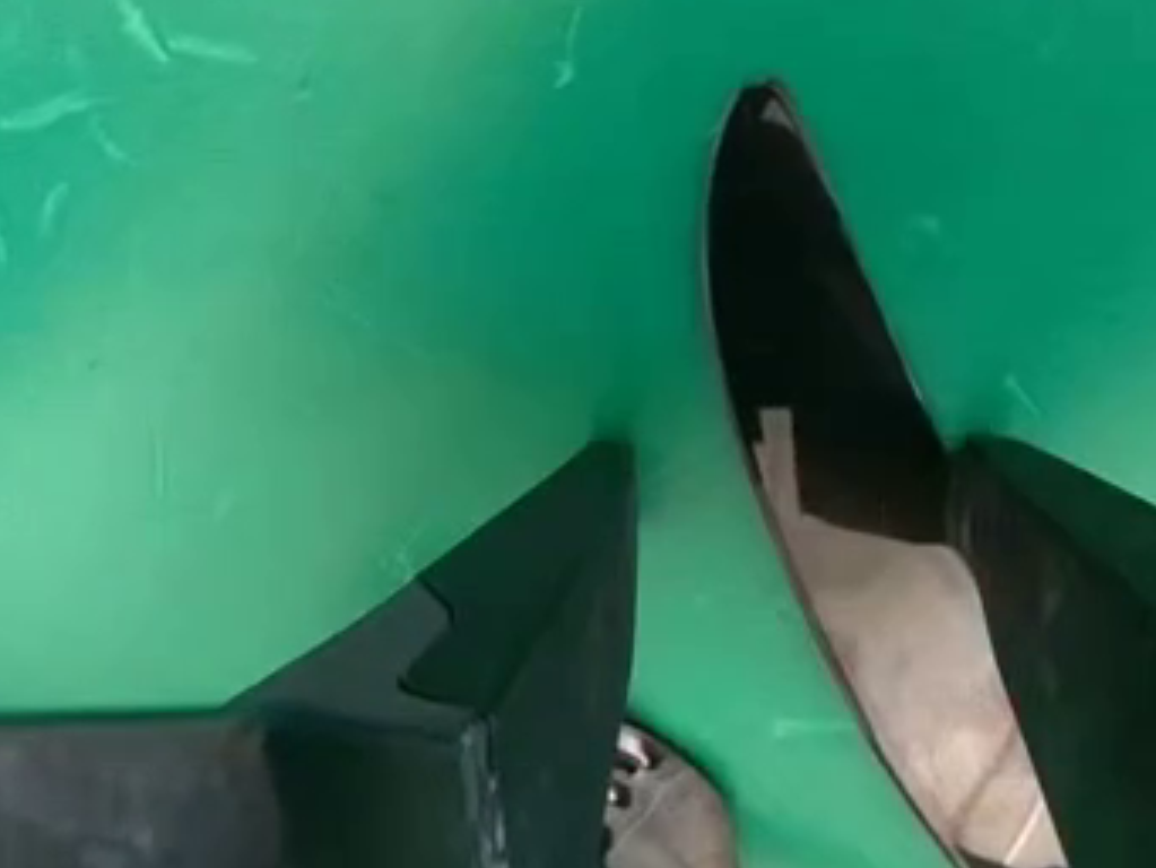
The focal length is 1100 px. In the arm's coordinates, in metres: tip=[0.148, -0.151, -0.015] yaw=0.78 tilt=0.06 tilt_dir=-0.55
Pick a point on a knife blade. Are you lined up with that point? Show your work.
Knife blade: pixel (832, 428)
Spot straight below the gripper: (805, 494)
Gap right in the image ~ 0.001 m
Gap up in the image ~ 0.010 m
Image right, in the arm's axes = (cos(yaw), sin(yaw)) = (cos(0.78), sin(0.78)) = (0.711, 0.703)
Image up, in the arm's axes = (-sin(yaw), cos(yaw)) = (-0.703, 0.711)
Move = gap right * image right + gap up * image up = 0.001 * (0.711, 0.703) + 0.010 * (-0.703, 0.711) = (-0.006, 0.008) m
New position = tip + move = (0.148, -0.151) + (-0.006, 0.008) = (0.142, -0.143) m
Distance to move = sqrt((-0.006)**2 + 0.008**2) = 0.010 m
Lined up (within 0.02 m)? 0.010 < 0.02, so yes
